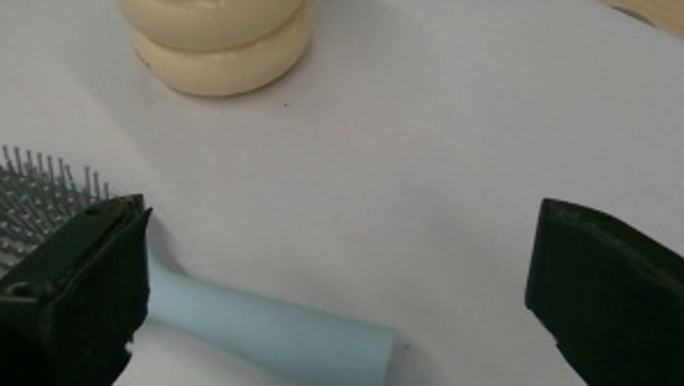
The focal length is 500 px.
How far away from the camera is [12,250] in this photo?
0.628 feet

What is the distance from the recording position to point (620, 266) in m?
0.08

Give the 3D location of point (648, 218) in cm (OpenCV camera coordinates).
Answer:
(13.7, 1.1, 24.1)

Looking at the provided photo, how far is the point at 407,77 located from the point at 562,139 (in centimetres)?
8.6

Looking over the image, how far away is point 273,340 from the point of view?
0.606 ft

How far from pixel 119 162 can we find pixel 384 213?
5.42 inches

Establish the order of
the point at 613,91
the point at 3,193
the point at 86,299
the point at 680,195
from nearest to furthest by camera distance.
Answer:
1. the point at 86,299
2. the point at 3,193
3. the point at 680,195
4. the point at 613,91

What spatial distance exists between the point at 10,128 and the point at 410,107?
0.22 meters

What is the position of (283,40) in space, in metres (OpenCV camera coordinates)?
(-0.031, -0.079, 0.257)

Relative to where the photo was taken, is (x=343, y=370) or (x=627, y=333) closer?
(x=627, y=333)

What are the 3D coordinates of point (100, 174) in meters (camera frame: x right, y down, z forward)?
(-0.124, -0.009, 0.245)

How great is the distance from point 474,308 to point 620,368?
135 millimetres

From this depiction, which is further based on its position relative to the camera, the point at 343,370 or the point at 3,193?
the point at 3,193

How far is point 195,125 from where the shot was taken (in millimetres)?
263

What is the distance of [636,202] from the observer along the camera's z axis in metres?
0.25

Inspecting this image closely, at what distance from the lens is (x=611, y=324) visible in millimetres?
83

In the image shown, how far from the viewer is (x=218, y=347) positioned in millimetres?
201

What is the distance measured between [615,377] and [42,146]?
0.27 m

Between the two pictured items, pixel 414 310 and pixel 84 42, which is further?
pixel 84 42

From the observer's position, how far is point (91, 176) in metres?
0.24

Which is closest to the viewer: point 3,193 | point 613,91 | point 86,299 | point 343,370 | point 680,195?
point 86,299

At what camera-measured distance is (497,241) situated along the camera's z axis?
0.23m

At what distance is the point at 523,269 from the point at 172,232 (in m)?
0.16
